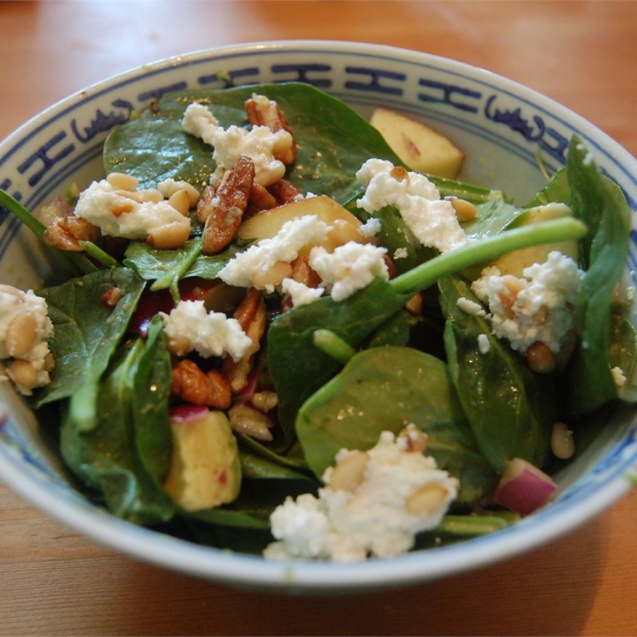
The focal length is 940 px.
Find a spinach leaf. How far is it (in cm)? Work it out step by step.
Pixel: (597, 278)
Endpoints: (578, 138), (592, 410)
Apparent size = √((592 - 578)² + (410 - 138)²) = 272 px
Actual size ≈ 6.6 cm
Depth = focal length × actual size / apparent size = 940 × 6.6 / 272 = 22.8 cm
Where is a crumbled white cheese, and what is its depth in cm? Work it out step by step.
Pixel: (365, 508)
Endpoints: (265, 550), (446, 471)
Apparent size = √((446 - 265)² + (550 - 471)²) = 197 px
Actual size ≈ 4.4 cm
Depth = focal length × actual size / apparent size = 940 × 4.4 / 197 = 21.0 cm
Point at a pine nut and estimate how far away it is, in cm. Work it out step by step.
Pixel: (21, 334)
Endpoints: (13, 357), (28, 313)
Apparent size = √((28 - 13)² + (357 - 313)²) = 46 px
Actual size ≈ 1.2 cm
Depth = focal length × actual size / apparent size = 940 × 1.2 / 46 = 24.5 cm
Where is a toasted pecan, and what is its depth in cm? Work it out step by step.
Pixel: (226, 206)
Endpoints: (205, 253), (247, 156)
Apparent size = √((247 - 205)² + (253 - 156)²) = 106 px
Actual size ≈ 3.0 cm
Depth = focal length × actual size / apparent size = 940 × 3.0 / 106 = 26.6 cm
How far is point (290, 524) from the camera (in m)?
0.208
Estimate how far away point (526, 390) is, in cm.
24.0
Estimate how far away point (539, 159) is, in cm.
29.9
